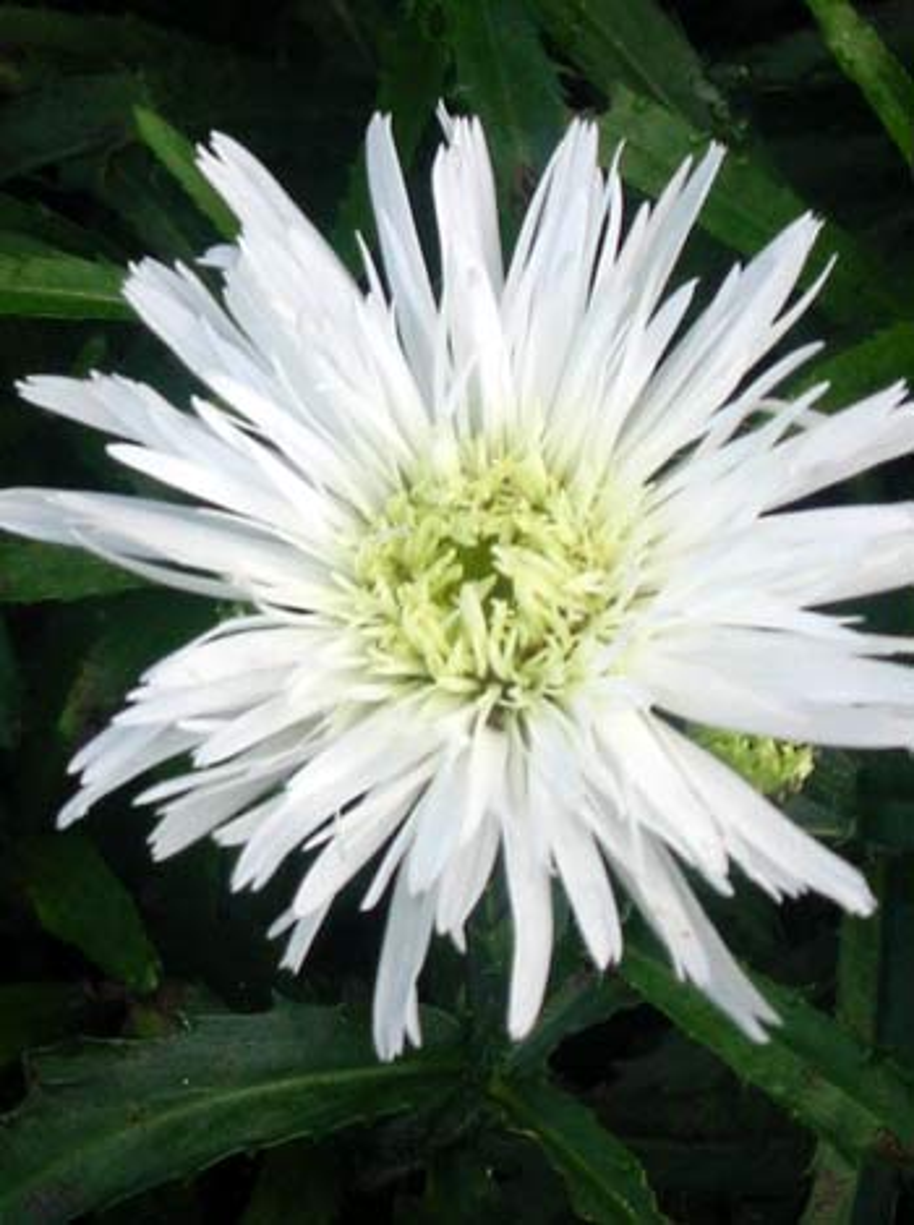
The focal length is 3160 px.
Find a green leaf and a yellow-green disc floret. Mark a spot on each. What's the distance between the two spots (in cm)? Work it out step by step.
Green leaf: pixel (578, 1153), depth ≈ 35.4 cm
Yellow-green disc floret: pixel (489, 578), depth ≈ 33.6 cm
Gap across the image ≈ 6.5 cm
Depth gap = 35.4 - 33.6 = 1.8 cm
Total distance = √(gap across the image² + depth gap²) = √(6.5² + 1.8²) = 6.7 cm
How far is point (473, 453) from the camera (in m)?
0.344
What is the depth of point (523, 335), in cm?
33.6
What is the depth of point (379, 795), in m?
0.313
